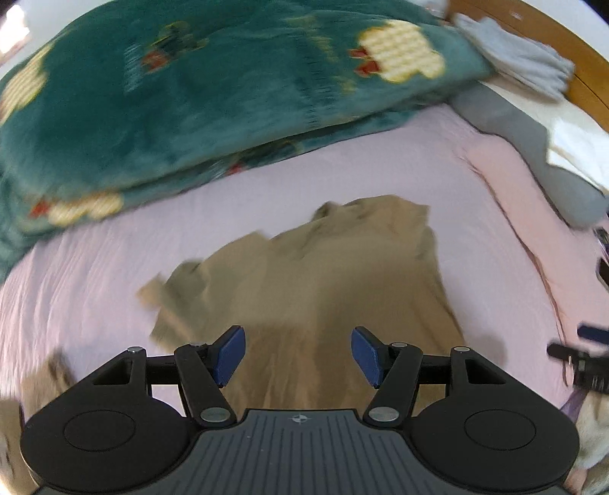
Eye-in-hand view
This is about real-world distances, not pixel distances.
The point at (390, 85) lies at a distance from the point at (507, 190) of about 38.8 cm.
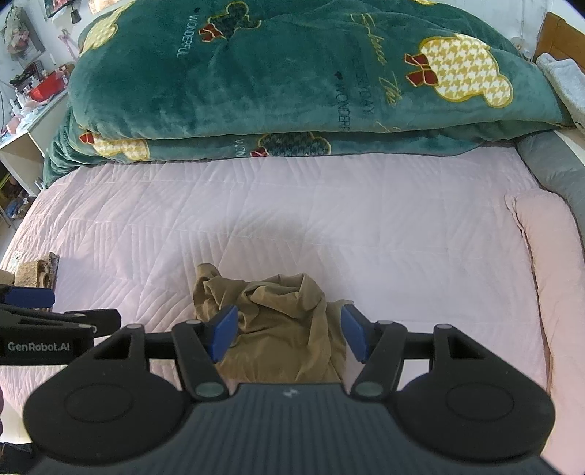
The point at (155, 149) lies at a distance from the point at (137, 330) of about 62.7 cm.
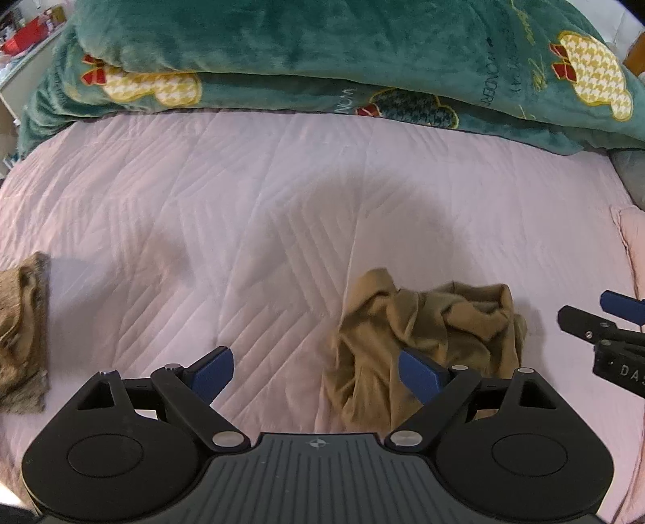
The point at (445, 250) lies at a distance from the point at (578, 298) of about 26.0 cm.
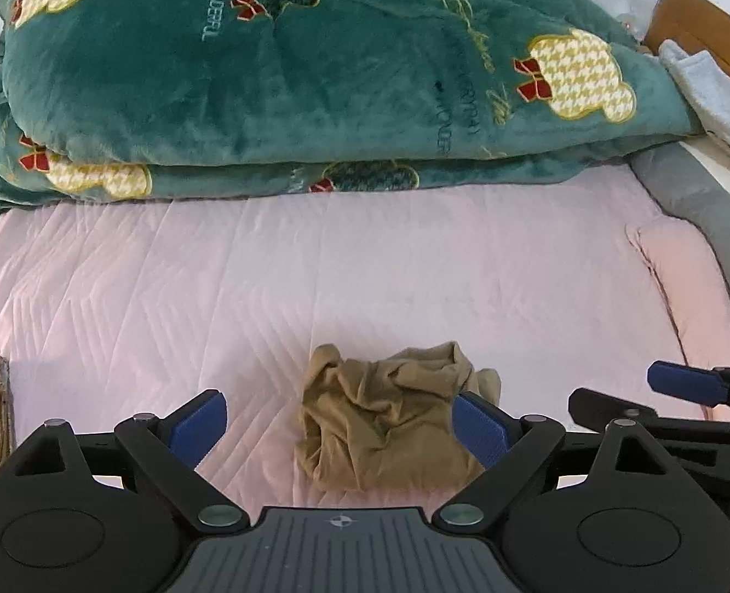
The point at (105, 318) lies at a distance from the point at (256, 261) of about 24.0 cm.
